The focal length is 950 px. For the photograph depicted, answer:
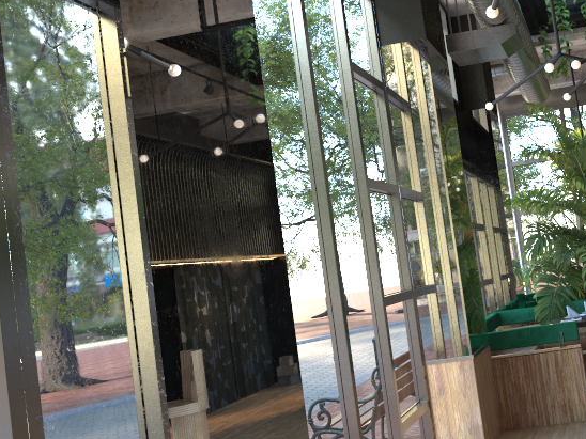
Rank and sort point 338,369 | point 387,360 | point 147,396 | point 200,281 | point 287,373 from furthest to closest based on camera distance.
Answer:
point 387,360
point 338,369
point 287,373
point 200,281
point 147,396

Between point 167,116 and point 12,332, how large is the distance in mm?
689

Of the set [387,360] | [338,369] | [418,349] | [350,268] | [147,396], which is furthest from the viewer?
[418,349]

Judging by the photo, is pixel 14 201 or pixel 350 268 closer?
pixel 14 201

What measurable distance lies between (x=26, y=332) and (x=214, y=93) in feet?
3.06

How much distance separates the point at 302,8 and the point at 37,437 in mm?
3506

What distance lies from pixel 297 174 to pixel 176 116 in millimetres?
2443

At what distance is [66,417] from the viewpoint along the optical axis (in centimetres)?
261

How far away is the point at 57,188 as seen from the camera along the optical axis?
2.64 m

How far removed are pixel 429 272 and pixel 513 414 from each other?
170cm

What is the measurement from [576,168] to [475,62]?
10.6 ft

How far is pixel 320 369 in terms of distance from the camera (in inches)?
202

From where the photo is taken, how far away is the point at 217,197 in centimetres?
302

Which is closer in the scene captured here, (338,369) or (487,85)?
(338,369)

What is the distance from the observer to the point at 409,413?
6731mm

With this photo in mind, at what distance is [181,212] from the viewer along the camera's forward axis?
9.06 ft

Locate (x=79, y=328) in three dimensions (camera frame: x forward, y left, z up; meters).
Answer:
(2.61, 0.53, -0.28)

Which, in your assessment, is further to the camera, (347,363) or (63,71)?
(347,363)

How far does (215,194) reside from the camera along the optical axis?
9.86 feet

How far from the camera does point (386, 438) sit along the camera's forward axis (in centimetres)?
618

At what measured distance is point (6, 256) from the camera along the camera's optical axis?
8.74ft

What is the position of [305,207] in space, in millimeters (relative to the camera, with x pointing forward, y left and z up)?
(5280, -71, 65)

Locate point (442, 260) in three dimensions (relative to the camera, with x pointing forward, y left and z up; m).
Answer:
(7.28, -1.14, -0.32)
